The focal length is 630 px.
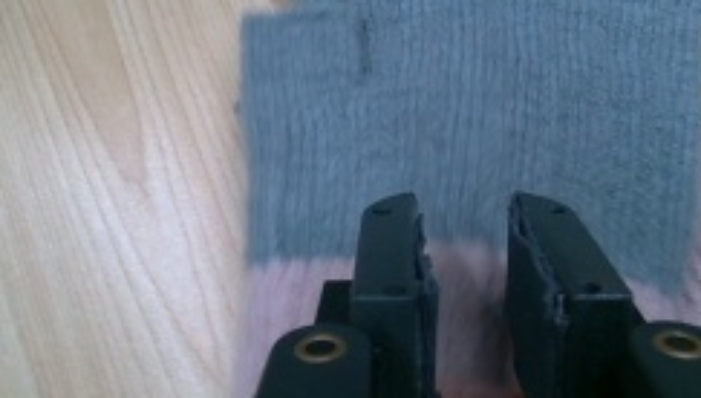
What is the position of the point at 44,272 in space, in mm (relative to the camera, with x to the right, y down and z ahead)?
(-74, 18, 160)

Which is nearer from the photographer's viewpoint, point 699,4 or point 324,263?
point 324,263

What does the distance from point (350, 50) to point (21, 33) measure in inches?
3.88

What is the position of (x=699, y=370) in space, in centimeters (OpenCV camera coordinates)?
(3.6, 1.8, 6.1)

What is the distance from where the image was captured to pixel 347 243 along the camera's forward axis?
0.12 metres

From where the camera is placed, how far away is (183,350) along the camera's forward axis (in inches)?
5.91

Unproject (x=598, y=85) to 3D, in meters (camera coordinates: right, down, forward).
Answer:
(0.060, -0.028, 0.146)

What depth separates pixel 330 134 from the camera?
0.14 metres

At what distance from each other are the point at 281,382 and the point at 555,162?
0.09 metres

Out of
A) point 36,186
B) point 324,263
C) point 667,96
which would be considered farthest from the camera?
point 36,186

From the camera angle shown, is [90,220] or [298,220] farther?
[90,220]

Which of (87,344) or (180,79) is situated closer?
(87,344)

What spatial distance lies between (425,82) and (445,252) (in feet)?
0.14

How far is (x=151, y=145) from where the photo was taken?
0.552 ft

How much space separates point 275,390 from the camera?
0.206ft

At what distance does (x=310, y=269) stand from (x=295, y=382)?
5.9 cm

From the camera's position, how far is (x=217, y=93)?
171mm

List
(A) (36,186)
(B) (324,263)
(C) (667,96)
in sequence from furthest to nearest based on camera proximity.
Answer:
1. (A) (36,186)
2. (C) (667,96)
3. (B) (324,263)

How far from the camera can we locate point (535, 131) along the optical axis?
13.7 cm

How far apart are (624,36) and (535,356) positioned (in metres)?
0.10

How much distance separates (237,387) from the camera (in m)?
0.14

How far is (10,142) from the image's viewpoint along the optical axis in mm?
173

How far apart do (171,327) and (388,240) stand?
84 mm
